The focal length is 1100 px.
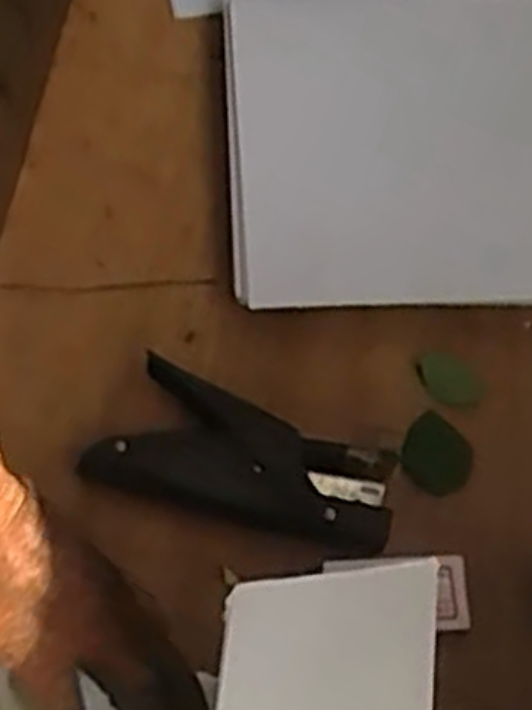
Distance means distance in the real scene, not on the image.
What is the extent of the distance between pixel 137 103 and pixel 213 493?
27.1 centimetres

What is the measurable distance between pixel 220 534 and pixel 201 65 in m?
0.318

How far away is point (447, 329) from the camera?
24.45 inches

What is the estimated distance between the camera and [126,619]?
462 millimetres

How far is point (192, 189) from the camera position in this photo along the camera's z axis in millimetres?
662

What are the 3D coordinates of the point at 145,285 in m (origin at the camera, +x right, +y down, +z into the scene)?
(-0.067, -0.038, 0.620)

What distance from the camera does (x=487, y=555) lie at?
552 millimetres

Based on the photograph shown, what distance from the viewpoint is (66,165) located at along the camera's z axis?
2.186 ft

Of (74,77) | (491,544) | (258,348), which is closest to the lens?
(491,544)

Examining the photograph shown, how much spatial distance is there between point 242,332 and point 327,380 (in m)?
0.055

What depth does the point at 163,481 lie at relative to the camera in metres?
0.555

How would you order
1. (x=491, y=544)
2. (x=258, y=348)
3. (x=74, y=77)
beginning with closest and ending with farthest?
(x=491, y=544)
(x=258, y=348)
(x=74, y=77)

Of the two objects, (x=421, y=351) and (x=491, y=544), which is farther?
(x=421, y=351)

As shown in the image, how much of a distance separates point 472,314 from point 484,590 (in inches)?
6.26

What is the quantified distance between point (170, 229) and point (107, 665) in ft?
0.928

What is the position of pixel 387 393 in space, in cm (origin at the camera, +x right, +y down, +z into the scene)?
(6.7, 2.2, 60.4)

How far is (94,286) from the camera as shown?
2.031ft

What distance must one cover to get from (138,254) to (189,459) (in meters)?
0.140

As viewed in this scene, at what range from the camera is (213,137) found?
674mm

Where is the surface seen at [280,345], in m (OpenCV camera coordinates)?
(0.008, -0.005, 0.617)

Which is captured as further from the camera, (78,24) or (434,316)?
(78,24)

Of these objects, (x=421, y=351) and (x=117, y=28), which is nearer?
(x=421, y=351)

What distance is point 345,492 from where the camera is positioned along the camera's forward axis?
54.1 cm
